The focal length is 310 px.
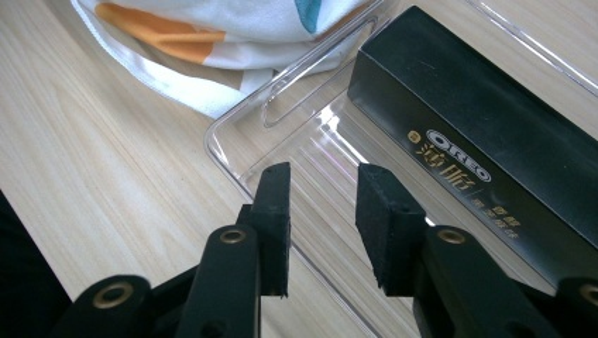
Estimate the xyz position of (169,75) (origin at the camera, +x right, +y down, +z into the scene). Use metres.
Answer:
(-0.081, -0.059, 0.193)

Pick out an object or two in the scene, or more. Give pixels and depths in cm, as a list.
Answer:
- long black Oreo box [481, 141]: 15.8 cm

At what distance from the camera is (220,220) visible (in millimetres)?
201

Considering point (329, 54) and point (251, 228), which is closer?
point (251, 228)

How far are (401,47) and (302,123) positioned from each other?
0.269 feet

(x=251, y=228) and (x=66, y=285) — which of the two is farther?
(x=66, y=285)

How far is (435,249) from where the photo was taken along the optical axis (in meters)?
0.067

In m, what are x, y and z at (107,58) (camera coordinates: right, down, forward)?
(-0.151, -0.087, 0.241)

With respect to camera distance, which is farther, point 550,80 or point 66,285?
point 550,80

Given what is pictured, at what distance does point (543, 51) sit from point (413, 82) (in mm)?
158

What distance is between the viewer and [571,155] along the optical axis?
0.508 feet

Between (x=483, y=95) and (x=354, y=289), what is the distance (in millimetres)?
134

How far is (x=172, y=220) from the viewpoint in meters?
0.202

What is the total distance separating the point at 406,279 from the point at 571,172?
0.135 metres

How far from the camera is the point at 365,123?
223mm

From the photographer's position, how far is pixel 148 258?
19.4cm

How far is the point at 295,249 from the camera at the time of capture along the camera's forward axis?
195 millimetres

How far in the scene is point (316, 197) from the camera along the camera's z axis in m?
0.206
